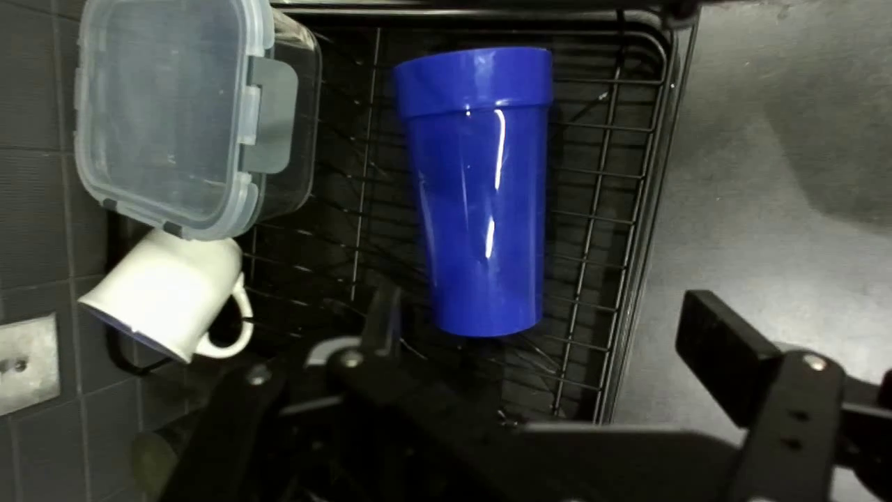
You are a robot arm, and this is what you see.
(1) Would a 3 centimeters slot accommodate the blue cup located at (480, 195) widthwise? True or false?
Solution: False
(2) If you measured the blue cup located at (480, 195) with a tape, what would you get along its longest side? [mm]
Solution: 152 millimeters
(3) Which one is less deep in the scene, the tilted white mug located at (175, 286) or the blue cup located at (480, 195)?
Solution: The blue cup
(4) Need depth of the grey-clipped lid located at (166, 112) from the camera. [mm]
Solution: 313 millimeters
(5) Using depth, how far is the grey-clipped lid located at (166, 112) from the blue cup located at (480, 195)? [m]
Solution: 0.201 meters
